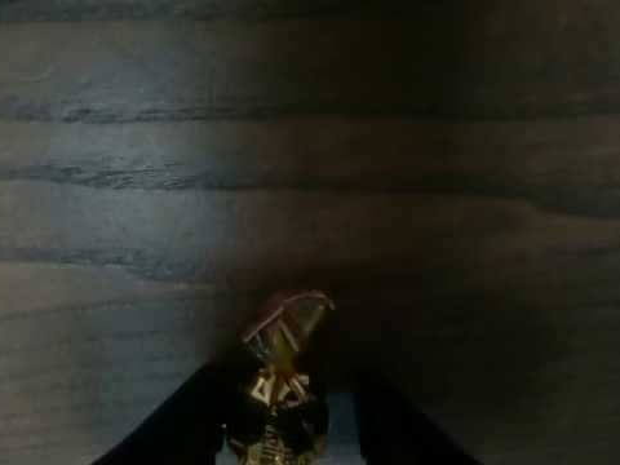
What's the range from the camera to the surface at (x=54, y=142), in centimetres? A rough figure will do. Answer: 8 centimetres.
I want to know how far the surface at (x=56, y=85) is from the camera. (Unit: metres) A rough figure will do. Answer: Roughly 0.08 metres.
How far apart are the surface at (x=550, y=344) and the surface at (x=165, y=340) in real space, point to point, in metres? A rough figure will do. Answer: It comes to 0.09 metres.
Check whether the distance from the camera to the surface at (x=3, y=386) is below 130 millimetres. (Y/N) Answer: Y.
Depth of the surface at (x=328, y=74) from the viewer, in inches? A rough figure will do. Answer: 3 inches.
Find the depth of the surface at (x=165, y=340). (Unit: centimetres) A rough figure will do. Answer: It's about 10 centimetres away.
